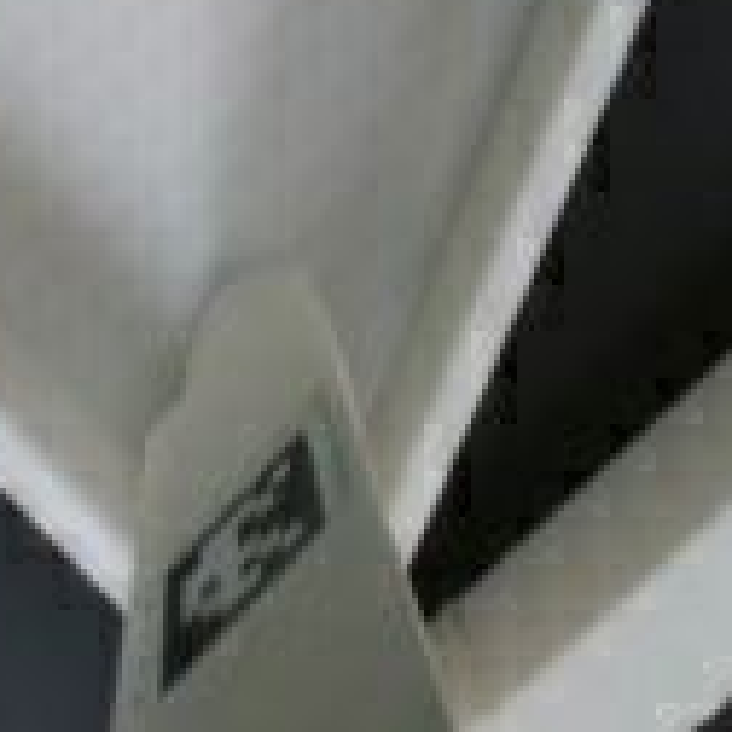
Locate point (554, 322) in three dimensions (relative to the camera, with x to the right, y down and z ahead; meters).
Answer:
(0.038, -0.005, 0.191)

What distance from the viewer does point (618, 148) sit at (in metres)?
0.188

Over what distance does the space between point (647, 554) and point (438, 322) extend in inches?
1.80

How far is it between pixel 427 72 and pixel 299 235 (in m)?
0.030

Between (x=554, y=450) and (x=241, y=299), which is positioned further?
(x=554, y=450)

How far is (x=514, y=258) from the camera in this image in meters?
0.158

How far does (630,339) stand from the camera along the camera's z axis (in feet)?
0.638

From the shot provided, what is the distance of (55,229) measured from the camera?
0.171m

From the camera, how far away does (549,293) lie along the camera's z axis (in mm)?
190

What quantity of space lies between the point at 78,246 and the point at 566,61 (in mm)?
93

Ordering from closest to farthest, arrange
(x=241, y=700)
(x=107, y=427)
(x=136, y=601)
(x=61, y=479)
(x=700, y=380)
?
(x=241, y=700) < (x=136, y=601) < (x=61, y=479) < (x=107, y=427) < (x=700, y=380)

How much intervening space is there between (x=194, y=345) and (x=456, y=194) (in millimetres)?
53

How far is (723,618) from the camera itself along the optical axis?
17.3 centimetres

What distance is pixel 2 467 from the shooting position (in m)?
0.151

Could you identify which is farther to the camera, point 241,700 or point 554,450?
point 554,450

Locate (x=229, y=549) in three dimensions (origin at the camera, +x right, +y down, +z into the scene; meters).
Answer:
(-0.016, 0.012, 0.103)

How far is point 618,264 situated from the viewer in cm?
19.2

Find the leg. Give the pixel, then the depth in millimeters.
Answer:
(264, 694), 78 millimeters
